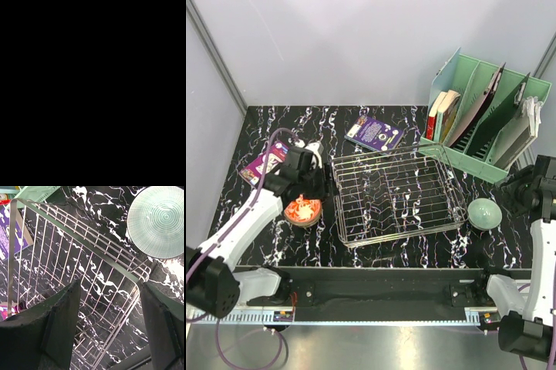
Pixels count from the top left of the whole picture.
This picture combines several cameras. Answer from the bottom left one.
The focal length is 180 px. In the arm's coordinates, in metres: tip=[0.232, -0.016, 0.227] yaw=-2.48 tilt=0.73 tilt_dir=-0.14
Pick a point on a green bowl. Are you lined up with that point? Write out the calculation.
Green bowl: at (164, 220)
Going straight down, the gripper lands at: (165, 242)
Gap right in the image: about -0.007 m
Gap up in the image: about 0.031 m
Image right, in the arm's axes = (cos(yaw), sin(yaw)) = (cos(-2.48), sin(-2.48)) = (-0.789, -0.614)
Image up, in the arm's axes = (-sin(yaw), cos(yaw)) = (0.614, -0.789)
Move = gap right * image right + gap up * image up = -0.007 * (-0.789, -0.614) + 0.031 * (0.614, -0.789) = (0.025, -0.020) m
Target = tip + move = (0.232, -0.016) + (0.025, -0.020) = (0.257, -0.036) m
Distance to move = sqrt(0.025^2 + (-0.020)^2) = 0.032 m
Lined up (within 0.02 m)? 0.032 >= 0.02, so no
